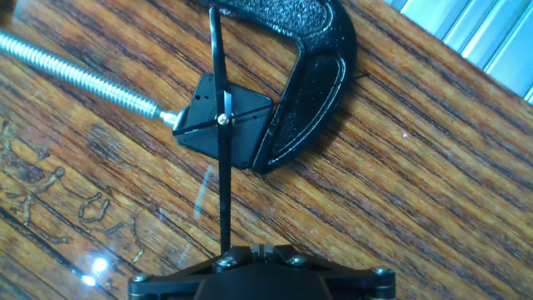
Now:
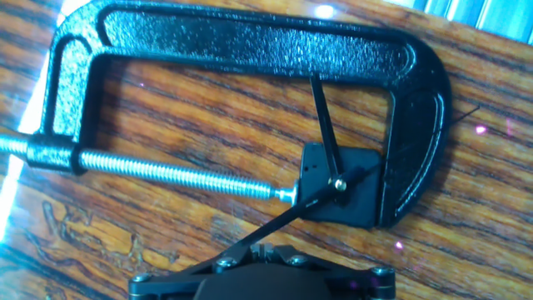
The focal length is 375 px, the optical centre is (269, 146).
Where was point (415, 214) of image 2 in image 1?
[294, 171]
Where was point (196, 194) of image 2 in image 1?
[82, 97]
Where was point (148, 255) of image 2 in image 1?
[17, 145]
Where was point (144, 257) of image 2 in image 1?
[12, 146]
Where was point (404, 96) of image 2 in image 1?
[310, 55]
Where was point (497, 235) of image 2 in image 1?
[362, 208]
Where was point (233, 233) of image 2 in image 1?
[111, 146]
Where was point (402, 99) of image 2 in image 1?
[307, 57]
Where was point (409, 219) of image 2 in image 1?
[286, 174]
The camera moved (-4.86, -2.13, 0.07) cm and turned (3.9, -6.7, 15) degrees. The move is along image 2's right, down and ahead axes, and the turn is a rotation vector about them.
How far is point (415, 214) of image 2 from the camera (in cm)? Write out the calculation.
Match in image 1: (294, 171)
Lens distortion: small
Without the rotation = (294, 171) rotated by (-3.9, 6.7, -15) degrees = (348, 184)
Shift in x = 348 - 415 = -67 px
Pixels from centre = 348 - 269 = 79 px
Depth = (focal length * move right - pixels from centre * move ahead) / shift = (375 * (-4.86) - 79 * 0.07) / (-67) = (-1822.5 - 5.53) / (-67) = -1828.03 / (-67) = 27.3 cm
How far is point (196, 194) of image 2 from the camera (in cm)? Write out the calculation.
Match in image 1: (82, 97)
Lens distortion: small
Without the rotation = (82, 97) rotated by (-3.9, 6.7, -15) degrees = (131, 166)
Shift in x = 131 - 196 = -65 px
Pixels from centre = 131 - 269 = -138 px
Depth = (focal length * move right - pixels from centre * move ahead) / shift = (375 * (-4.86) - (-138) * 0.07) / (-65) = (-1822.5 - (-9.66)) / (-65) = -1812.84 / (-65) = 27.9 cm
